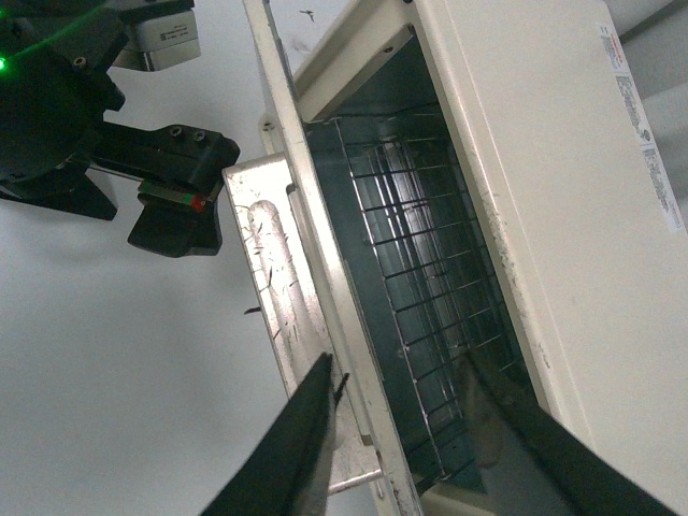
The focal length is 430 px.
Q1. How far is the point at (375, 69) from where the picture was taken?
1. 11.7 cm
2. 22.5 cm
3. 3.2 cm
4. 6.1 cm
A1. 2

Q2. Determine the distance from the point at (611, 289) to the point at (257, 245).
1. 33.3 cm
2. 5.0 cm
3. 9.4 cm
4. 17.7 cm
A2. 4

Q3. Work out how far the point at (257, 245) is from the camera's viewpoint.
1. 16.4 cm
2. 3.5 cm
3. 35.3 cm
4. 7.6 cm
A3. 1

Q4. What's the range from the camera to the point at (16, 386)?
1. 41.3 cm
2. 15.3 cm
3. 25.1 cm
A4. 3

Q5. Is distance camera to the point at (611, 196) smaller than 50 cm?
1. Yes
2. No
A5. 1

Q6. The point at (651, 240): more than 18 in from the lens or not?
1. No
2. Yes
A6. 1

